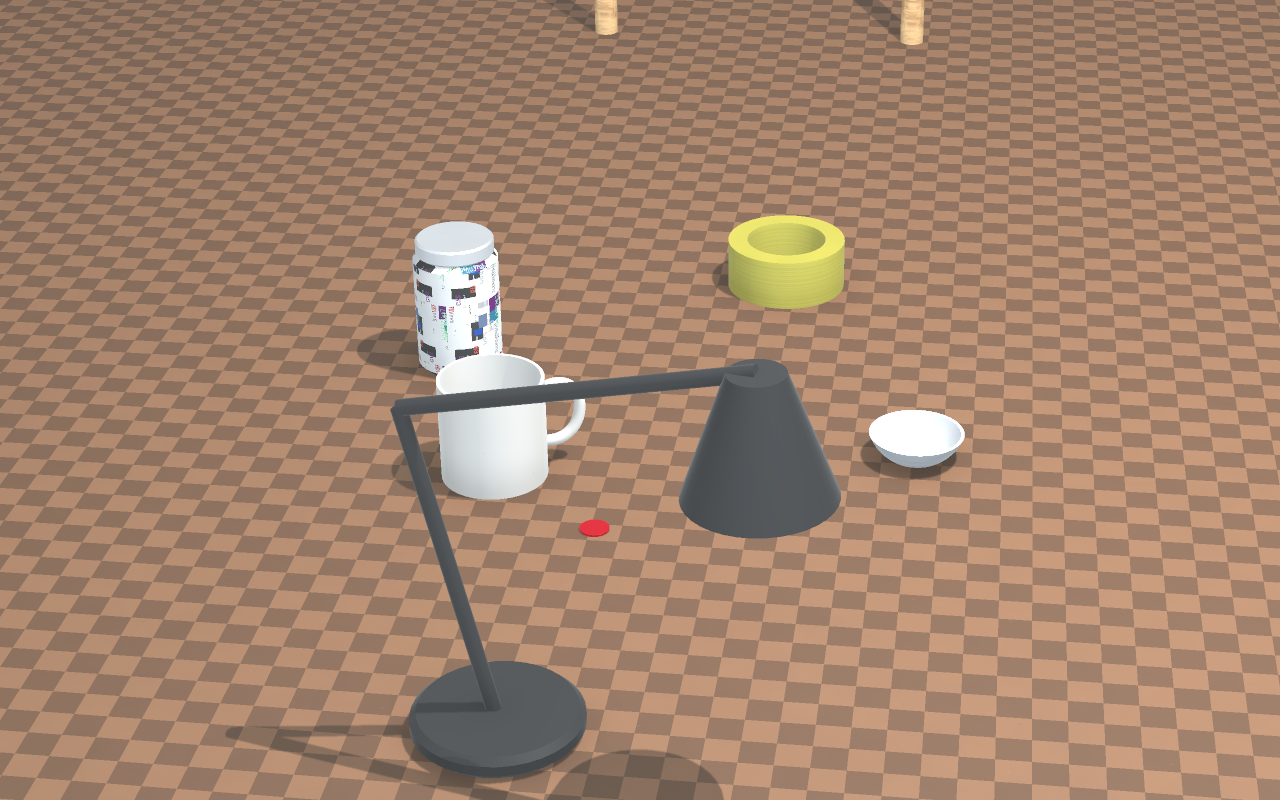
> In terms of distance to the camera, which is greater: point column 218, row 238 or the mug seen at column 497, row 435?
Point column 218, row 238
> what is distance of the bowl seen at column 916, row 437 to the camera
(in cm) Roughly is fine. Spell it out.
Two hundred seven centimetres
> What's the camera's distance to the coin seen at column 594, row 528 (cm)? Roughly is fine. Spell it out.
One hundred ninety-six centimetres
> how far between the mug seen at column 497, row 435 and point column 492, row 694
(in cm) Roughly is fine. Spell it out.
Thirty-three centimetres
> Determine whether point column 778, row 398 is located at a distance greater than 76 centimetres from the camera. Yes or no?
Yes
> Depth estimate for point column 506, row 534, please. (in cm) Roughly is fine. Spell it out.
One hundred ninety-five centimetres
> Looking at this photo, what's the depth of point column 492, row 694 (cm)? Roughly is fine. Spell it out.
One hundred seventy centimetres
